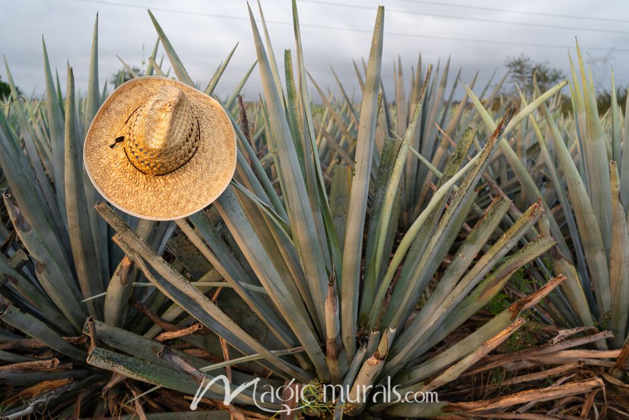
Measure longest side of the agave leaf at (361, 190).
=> 0.83 meters
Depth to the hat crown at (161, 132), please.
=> 1.61 meters
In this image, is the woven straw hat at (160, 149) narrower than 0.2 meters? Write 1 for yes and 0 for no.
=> 0
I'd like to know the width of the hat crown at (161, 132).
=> 0.18 meters
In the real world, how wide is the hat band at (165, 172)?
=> 0.16 meters
